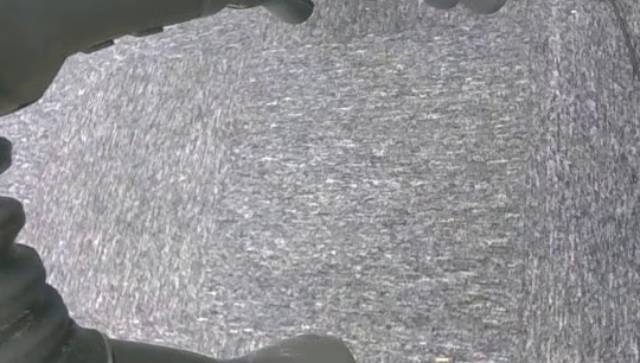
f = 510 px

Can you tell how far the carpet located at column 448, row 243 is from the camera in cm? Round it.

Roughly 63 cm from the viewpoint.

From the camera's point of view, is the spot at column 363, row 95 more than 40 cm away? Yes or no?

Yes.

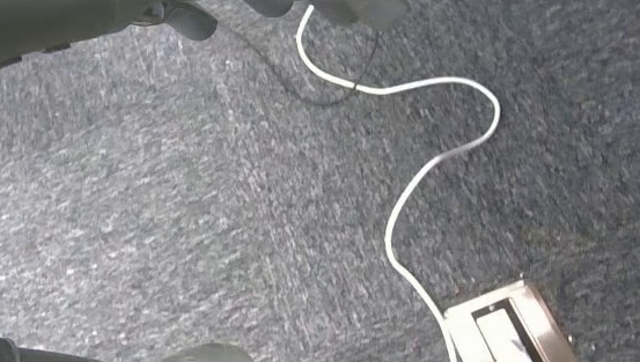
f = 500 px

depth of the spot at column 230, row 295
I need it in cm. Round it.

It's about 66 cm away.

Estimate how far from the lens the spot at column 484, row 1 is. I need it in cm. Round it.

Depth: 75 cm.

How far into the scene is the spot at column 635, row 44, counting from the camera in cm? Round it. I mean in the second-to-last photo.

The depth is 58 cm.

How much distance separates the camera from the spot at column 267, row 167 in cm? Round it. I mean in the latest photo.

About 72 cm.

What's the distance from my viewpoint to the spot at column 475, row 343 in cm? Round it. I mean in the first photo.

It's roughly 57 cm from the lens.

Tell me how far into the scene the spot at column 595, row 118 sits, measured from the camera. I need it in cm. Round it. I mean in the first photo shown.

I'd say 58 cm.

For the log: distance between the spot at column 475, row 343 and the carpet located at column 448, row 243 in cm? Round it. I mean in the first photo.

It comes to 12 cm.

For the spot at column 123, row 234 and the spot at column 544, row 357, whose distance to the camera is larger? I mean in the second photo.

The spot at column 123, row 234 sits farther back.

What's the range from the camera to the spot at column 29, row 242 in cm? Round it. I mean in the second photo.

75 cm.

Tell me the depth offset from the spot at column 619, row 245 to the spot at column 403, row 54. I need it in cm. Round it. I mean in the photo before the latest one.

Close to 22 cm.

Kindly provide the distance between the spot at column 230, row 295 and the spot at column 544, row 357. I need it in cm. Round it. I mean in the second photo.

Roughly 38 cm.

